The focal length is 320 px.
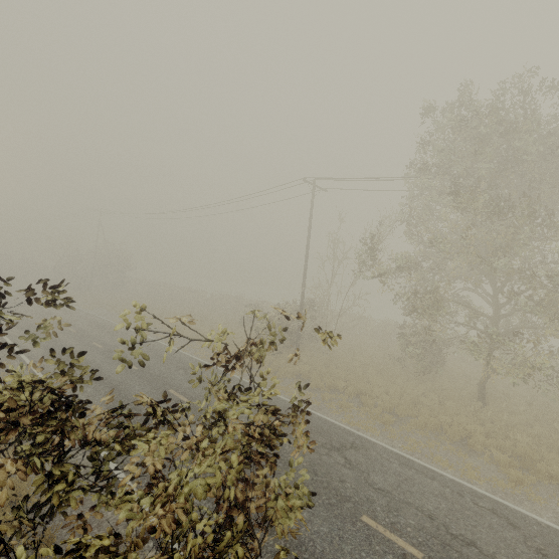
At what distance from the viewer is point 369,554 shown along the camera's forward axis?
7.09 meters

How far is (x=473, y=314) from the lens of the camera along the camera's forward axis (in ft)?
49.2

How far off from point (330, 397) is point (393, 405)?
2.97 m

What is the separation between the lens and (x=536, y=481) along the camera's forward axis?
10.1m

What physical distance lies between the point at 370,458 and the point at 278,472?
3.14 meters

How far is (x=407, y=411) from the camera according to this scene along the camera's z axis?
14.0 meters

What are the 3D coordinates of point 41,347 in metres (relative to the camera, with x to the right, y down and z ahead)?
(-14.44, 4.14, 20.60)

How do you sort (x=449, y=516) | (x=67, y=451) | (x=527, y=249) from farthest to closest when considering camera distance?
(x=527, y=249), (x=449, y=516), (x=67, y=451)

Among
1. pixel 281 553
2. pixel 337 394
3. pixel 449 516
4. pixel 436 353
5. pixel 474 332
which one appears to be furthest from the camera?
pixel 474 332

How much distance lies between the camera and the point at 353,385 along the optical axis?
55.1 feet

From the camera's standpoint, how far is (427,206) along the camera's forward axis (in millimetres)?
13997

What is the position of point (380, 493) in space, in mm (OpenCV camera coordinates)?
(2831, 5945, 8969)

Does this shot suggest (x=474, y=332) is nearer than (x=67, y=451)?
No

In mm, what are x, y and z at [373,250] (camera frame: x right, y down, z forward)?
(5124, -1539, 17128)

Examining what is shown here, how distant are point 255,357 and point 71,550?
2533 millimetres

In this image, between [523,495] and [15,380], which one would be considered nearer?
[15,380]

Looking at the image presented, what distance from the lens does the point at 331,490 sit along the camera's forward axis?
355 inches

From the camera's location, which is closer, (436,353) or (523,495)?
(523,495)

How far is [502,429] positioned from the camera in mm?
12387

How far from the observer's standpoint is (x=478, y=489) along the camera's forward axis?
371 inches

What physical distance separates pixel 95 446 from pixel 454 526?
8633 mm

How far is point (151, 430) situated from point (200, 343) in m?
20.4
